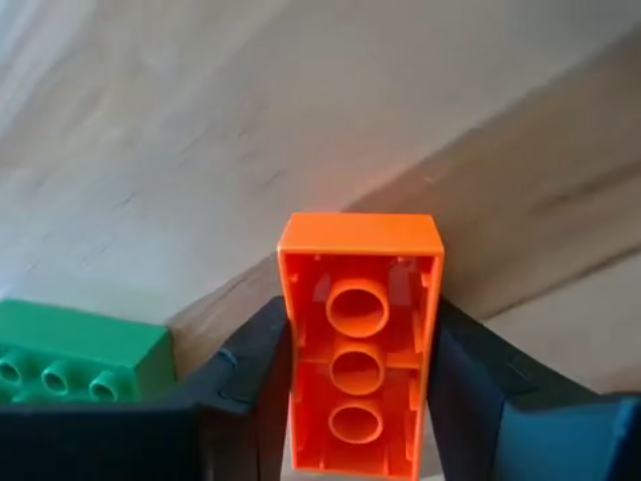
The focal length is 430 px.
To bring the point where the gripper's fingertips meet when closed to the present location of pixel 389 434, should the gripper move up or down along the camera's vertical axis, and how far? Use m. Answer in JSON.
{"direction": "down", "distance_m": 0.025}

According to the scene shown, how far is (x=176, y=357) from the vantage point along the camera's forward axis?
0.458 ft

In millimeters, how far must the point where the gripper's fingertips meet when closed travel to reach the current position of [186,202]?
54

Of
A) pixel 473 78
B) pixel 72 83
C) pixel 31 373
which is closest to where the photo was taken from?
pixel 473 78

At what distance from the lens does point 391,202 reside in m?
0.10

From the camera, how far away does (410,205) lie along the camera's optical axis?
0.10m

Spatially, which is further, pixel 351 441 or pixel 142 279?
pixel 142 279

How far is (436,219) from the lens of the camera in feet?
0.33

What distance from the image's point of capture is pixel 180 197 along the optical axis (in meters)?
0.12

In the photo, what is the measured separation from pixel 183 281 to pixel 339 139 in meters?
0.06

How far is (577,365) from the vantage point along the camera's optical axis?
108mm

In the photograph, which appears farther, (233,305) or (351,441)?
(233,305)

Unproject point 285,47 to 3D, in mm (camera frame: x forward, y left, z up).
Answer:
(93, 8, 42)

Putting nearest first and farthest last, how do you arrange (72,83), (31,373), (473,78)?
(473,78) < (72,83) < (31,373)

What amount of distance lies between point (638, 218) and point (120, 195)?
0.412ft

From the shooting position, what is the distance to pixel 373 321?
89 millimetres

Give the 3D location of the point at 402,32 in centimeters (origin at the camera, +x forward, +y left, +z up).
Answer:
(8.7, -1.6, 4.2)

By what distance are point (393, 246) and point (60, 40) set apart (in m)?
0.09

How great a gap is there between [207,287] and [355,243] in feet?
0.19

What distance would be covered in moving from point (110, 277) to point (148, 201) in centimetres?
3.2

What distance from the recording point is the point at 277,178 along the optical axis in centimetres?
10.6

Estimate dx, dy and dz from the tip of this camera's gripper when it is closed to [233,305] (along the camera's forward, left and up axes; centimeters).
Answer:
(1.6, 3.4, 0.1)

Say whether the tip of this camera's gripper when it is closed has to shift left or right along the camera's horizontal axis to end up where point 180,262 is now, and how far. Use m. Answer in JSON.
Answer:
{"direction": "left", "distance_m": 0.049}

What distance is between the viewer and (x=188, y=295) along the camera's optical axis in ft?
0.42

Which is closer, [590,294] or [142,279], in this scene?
[590,294]

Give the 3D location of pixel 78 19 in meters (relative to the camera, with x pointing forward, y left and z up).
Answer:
(0.101, 0.057, 0.052)

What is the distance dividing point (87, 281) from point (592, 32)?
14.5cm
